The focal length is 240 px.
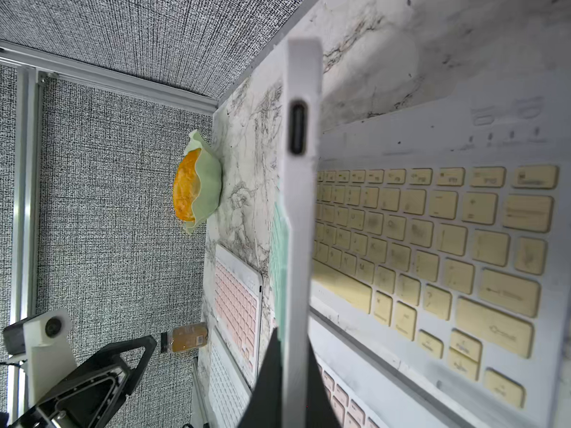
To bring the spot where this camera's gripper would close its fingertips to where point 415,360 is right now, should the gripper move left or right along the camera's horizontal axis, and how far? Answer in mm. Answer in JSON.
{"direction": "right", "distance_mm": 77}

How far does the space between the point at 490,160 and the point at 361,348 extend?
148 millimetres

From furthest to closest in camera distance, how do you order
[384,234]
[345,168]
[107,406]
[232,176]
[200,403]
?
[200,403], [232,176], [107,406], [345,168], [384,234]

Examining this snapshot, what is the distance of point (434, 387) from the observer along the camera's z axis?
0.14 meters

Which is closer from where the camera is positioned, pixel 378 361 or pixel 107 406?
pixel 378 361

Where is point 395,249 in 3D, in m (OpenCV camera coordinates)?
(0.075, 0.022, 0.162)

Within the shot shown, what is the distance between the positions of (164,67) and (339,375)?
676 millimetres

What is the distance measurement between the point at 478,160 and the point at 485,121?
0.060ft

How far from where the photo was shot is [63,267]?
2.051ft

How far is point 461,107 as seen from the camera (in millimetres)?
129

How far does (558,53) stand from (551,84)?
1.2cm

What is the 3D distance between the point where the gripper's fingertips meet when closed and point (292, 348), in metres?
0.04

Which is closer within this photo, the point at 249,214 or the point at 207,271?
the point at 249,214

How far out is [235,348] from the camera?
17.14 inches

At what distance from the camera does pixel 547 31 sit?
0.326 feet

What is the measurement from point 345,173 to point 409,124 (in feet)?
0.21

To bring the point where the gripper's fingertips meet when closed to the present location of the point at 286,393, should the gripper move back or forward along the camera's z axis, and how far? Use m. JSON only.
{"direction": "back", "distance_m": 0.036}

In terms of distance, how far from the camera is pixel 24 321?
11.00 inches

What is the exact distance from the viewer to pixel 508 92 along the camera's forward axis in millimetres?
111

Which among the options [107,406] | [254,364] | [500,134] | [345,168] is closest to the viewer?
[500,134]

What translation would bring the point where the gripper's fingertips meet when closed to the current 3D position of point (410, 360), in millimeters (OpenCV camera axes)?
(76, 37, 54)

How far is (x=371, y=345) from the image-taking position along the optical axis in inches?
7.01

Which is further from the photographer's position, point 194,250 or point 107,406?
point 194,250

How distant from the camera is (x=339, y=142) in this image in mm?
214

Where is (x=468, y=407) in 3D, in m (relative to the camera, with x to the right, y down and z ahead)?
(0.094, 0.092, 0.123)

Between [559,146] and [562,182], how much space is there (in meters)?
0.01

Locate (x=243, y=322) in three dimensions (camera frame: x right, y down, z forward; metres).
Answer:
(-0.070, 0.169, 0.406)
